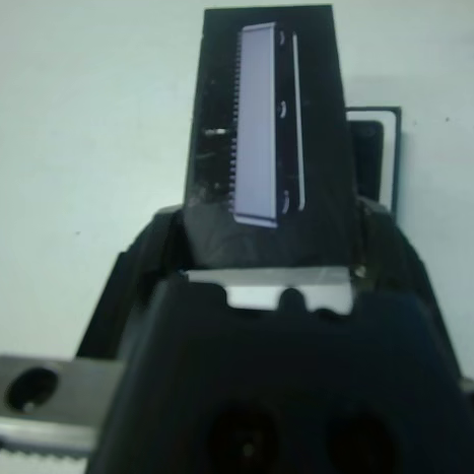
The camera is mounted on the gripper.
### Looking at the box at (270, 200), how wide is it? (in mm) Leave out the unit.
56

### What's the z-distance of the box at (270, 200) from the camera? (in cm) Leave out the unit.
10

